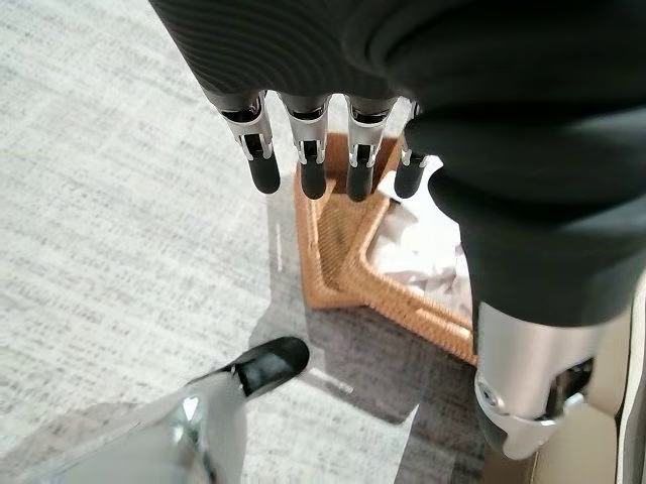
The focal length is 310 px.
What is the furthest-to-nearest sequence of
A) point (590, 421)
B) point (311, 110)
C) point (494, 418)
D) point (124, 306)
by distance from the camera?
point (124, 306)
point (590, 421)
point (311, 110)
point (494, 418)

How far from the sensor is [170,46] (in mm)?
632

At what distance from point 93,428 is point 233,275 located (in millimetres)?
275

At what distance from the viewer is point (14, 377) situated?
42.1cm

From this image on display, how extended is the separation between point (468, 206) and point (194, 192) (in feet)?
1.884

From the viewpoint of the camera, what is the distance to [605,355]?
1.197ft

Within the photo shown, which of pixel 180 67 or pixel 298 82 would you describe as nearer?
pixel 298 82

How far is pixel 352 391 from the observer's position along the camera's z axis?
1.660 ft

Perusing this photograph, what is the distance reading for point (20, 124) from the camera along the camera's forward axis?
0.522 metres

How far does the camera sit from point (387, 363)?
0.530 meters

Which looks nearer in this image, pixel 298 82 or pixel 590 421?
pixel 298 82

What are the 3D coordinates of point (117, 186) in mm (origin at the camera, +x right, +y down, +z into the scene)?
(-351, -120, 529)

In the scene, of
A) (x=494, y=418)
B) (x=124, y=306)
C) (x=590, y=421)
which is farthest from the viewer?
(x=124, y=306)

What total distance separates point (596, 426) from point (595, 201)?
16.91 inches

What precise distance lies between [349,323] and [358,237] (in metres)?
0.219

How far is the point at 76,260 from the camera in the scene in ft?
1.582

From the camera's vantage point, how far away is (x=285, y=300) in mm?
529

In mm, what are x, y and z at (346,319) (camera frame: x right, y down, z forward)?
(32, 106, 539)

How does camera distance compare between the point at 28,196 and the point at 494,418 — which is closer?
the point at 494,418

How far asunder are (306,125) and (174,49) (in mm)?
680

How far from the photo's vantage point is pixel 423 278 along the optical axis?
1.272 ft

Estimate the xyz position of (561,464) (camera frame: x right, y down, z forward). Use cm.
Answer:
(24.3, 21.5, 32.2)

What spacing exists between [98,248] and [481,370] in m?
0.581
